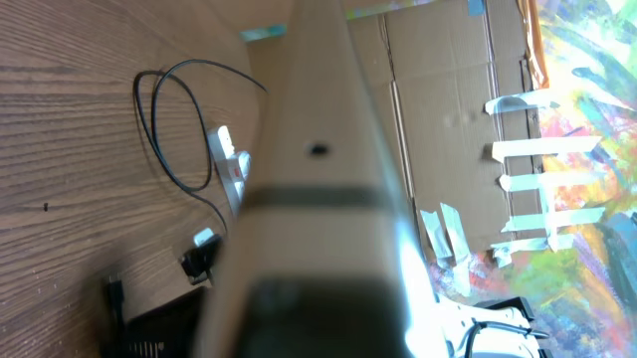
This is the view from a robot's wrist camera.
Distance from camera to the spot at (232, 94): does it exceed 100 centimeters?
no
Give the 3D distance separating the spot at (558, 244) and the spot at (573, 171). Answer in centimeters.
24.4
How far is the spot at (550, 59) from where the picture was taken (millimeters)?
988
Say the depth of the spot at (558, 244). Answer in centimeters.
106.5
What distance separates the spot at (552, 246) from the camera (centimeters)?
106.7
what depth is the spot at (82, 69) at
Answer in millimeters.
320
